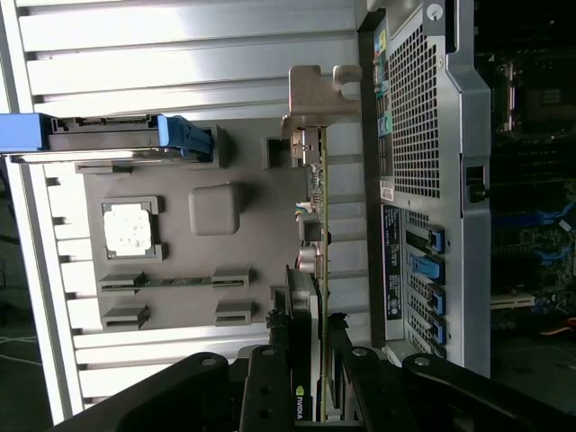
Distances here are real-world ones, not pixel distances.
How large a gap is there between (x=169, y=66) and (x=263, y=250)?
20.4 cm

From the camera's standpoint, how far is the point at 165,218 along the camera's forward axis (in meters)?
0.358

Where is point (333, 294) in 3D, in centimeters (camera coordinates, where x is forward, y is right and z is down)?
(37.9, 5.0, 7.9)

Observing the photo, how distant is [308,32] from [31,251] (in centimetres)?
35.8

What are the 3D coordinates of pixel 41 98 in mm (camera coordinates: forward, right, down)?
(346, -242, -121)

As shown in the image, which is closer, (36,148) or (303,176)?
(36,148)

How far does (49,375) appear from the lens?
0.383m

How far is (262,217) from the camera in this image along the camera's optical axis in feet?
1.186

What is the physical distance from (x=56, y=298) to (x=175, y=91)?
0.252 meters

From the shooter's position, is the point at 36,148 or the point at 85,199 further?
the point at 85,199

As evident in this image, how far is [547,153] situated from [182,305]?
0.396 metres

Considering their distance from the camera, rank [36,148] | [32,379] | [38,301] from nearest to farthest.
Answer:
1. [36,148]
2. [38,301]
3. [32,379]

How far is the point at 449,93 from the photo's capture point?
0.198m

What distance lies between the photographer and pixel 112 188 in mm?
353

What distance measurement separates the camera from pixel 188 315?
14.67 inches

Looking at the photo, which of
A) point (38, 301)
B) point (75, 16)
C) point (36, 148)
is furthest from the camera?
point (38, 301)

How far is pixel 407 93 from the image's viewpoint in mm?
261

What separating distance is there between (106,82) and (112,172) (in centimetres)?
9.7

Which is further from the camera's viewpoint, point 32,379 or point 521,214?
point 32,379

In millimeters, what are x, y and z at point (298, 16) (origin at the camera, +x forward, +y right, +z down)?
(337, 11, -196)

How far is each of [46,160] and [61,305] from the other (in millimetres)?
230

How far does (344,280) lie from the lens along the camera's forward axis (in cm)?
37.7

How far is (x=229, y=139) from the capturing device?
0.351m
